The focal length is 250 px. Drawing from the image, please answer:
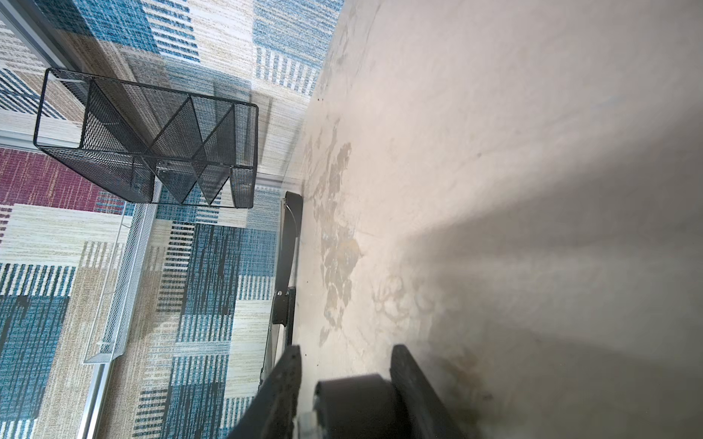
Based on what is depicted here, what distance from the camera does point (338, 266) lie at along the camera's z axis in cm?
20.9

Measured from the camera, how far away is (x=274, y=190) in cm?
88.8

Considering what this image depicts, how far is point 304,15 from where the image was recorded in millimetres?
339

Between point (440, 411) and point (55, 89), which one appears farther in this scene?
point (55, 89)

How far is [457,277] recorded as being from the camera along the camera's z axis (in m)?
0.090

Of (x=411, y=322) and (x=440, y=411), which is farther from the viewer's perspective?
(x=411, y=322)

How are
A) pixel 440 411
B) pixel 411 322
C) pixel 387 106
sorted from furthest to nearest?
pixel 387 106
pixel 411 322
pixel 440 411

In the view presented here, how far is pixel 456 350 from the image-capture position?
88 mm

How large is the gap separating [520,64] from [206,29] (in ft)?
1.482

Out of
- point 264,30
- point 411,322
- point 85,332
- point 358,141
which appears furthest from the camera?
point 85,332

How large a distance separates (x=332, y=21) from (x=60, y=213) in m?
0.851

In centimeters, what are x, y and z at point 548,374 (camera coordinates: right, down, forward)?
(4.7, 3.4, 6.2)

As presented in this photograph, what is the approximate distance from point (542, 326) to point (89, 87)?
600 mm

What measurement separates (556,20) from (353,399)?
11.2 centimetres

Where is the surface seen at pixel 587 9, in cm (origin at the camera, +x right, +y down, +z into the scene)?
(5.6, -4.7, 6.1)

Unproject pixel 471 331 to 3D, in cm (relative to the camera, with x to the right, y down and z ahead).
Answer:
(3.8, 3.3, 8.3)

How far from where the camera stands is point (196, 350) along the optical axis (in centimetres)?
71.8

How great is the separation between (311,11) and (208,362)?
835 mm

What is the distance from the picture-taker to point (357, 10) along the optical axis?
9.13 inches

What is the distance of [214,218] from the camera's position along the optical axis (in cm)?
79.8

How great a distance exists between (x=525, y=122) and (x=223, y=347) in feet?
2.892

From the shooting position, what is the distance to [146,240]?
68.9 cm

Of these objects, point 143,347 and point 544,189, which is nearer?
point 544,189
